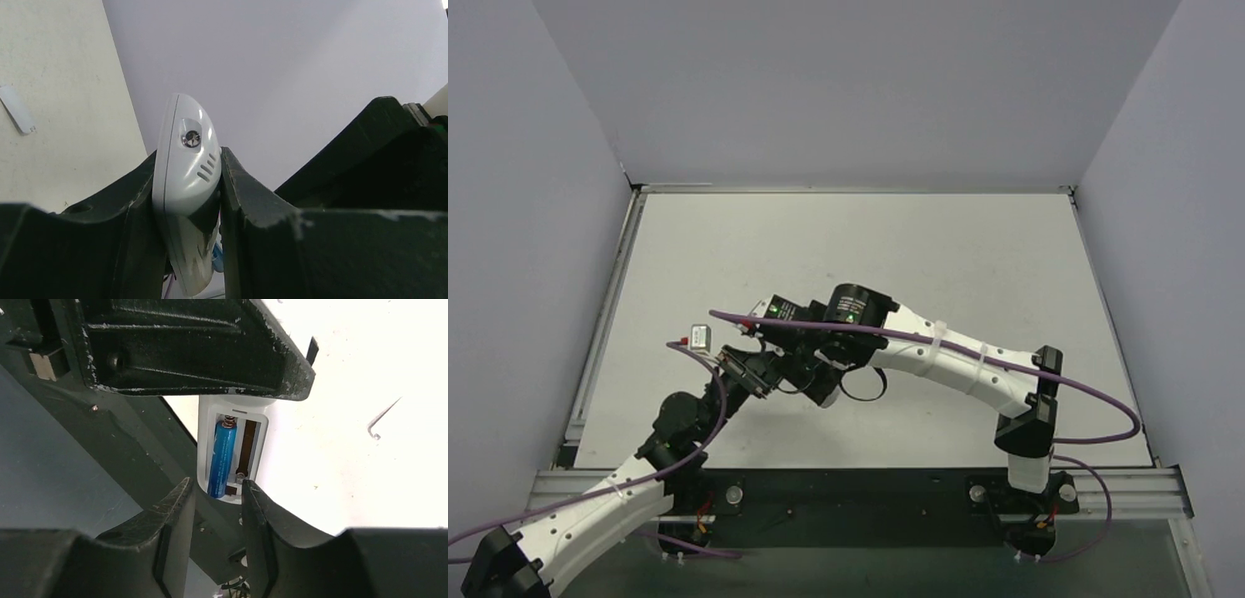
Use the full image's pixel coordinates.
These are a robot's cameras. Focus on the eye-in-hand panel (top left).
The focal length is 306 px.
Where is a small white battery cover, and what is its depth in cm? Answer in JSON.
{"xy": [15, 109], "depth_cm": 35.5}
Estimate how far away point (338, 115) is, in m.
0.808
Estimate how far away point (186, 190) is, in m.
0.090
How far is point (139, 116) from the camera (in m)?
0.859
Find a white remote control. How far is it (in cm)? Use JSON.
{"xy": [184, 183], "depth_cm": 9.0}
